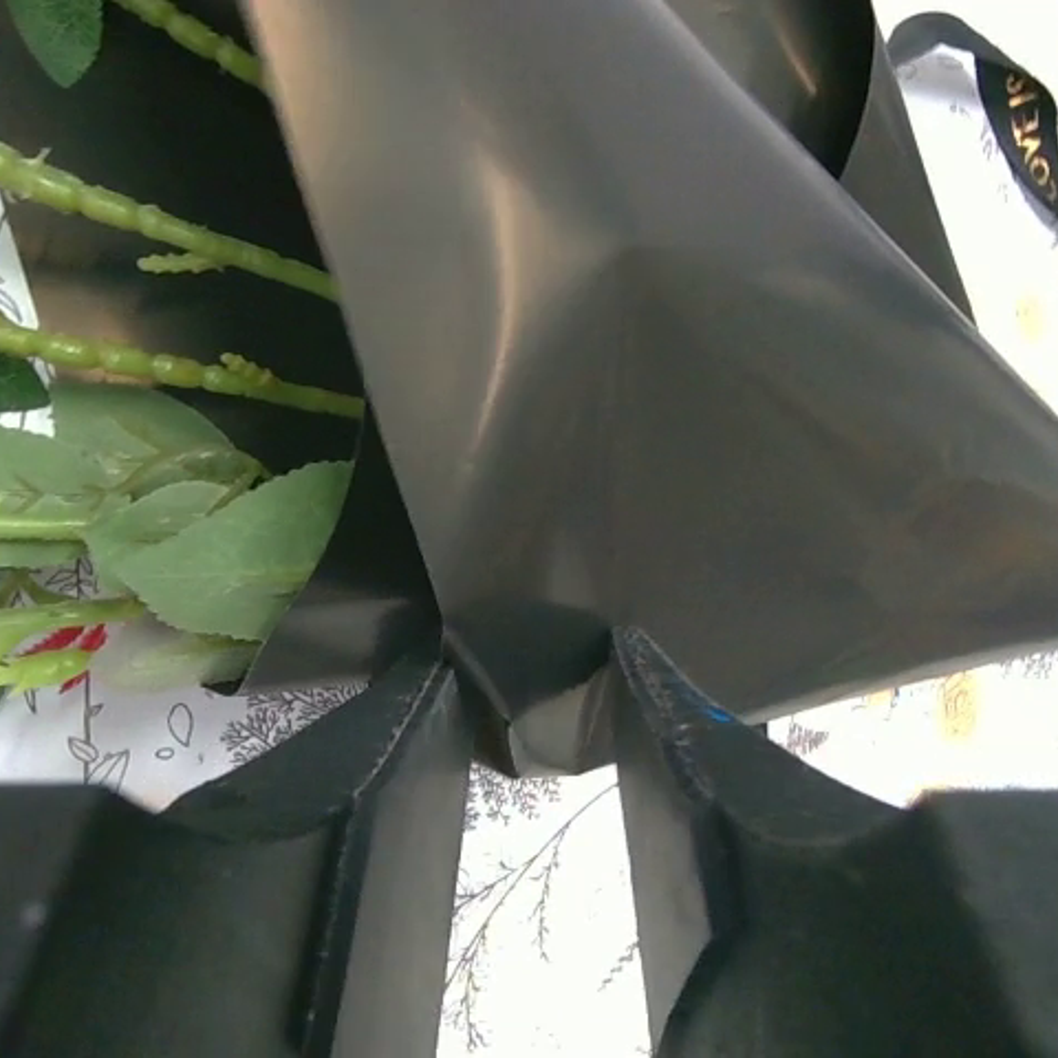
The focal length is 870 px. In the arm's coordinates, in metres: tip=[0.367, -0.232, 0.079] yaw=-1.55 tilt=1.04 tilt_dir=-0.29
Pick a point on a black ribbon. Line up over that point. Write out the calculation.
Black ribbon: pixel (1019, 109)
Going straight down, the gripper lands at: (541, 641)
Error right in the image ~ 0.220 m
Error up in the image ~ 0.188 m
Image right, in the arm's axes = (cos(yaw), sin(yaw)) = (cos(-1.55), sin(-1.55)) = (0.021, -1.000)
Image up, in the arm's axes = (-sin(yaw), cos(yaw)) = (1.000, 0.021)
Move = error right * image right + error up * image up = 0.220 * (0.021, -1.000) + 0.188 * (1.000, 0.021) = (0.193, -0.216) m
Target = tip + move = (0.367, -0.232) + (0.193, -0.216) = (0.560, -0.448) m
Length of the move = sqrt(0.193**2 + (-0.216)**2) = 0.290 m
Lined up before moving (within 0.02 m)? 0.290 >= 0.02, so no
